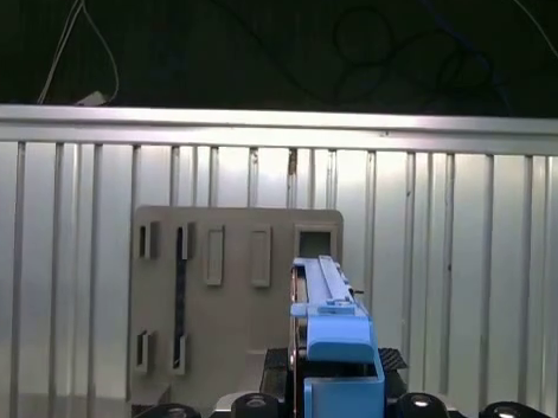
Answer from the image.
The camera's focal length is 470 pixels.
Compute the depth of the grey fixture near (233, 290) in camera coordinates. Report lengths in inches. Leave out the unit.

18.6

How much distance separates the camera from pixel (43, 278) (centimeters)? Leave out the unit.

48.9

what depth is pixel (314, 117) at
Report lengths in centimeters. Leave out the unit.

46.9

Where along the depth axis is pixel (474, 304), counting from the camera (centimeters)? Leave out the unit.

46.7

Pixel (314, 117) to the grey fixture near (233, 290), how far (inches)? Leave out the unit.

7.5

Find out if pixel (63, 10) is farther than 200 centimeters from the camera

no

